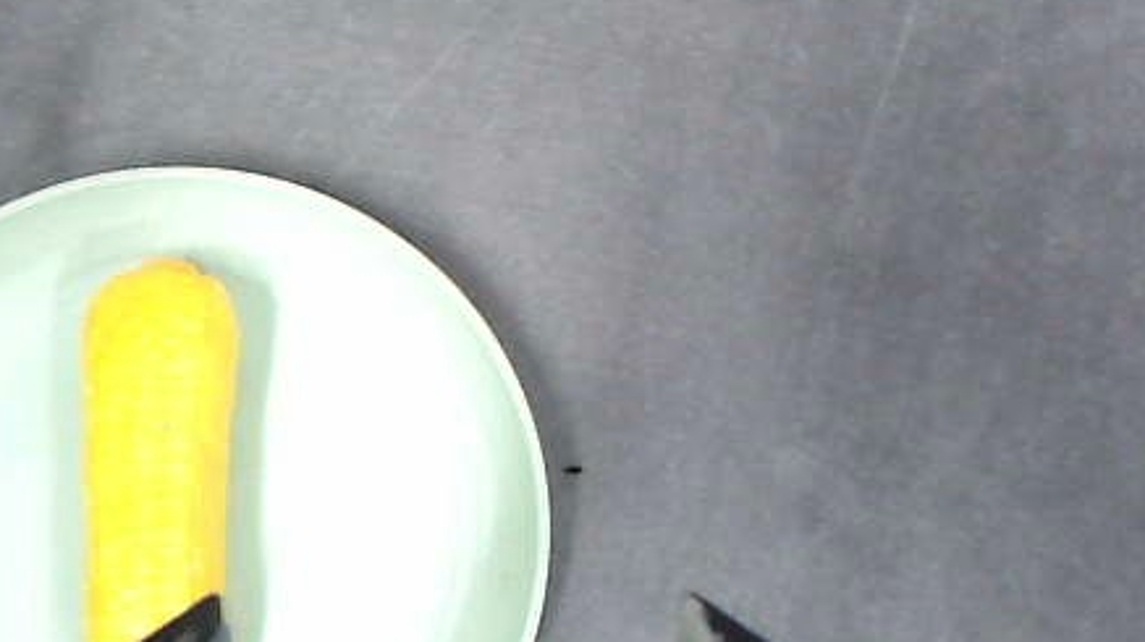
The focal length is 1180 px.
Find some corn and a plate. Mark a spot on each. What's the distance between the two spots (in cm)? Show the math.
Corn: at (158, 323), depth ≈ 30.7 cm
Plate: at (391, 504), depth ≈ 33.6 cm
Difference in the image plane ≈ 7.7 cm
Depth difference = 33.6 - 30.7 = 2.9 cm
Total distance = sqrt(difference in the image plane^2 + depth difference^2) = sqrt(7.7^2 + 2.9^2) = 8.2 cm
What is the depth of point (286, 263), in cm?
34.2
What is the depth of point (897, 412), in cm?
35.5
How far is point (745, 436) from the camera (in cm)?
35.1
